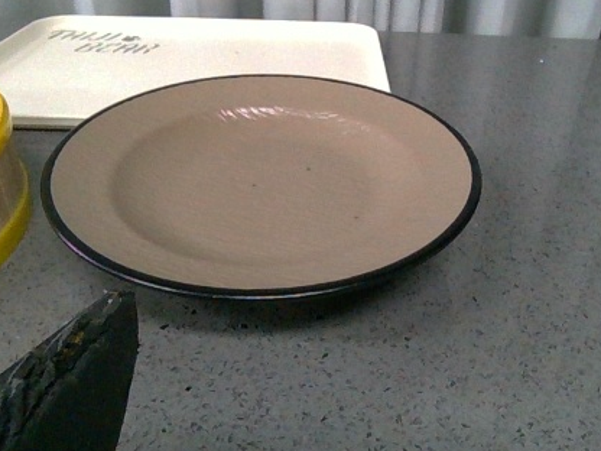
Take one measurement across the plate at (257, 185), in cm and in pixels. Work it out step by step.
Physical size ~ 20.9 cm
Opposite edges: (42, 187), (480, 187)
Size in pixels = 480 - 42 = 438 px
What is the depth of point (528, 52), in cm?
63.2
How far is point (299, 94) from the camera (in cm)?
38.5
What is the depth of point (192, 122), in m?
0.363
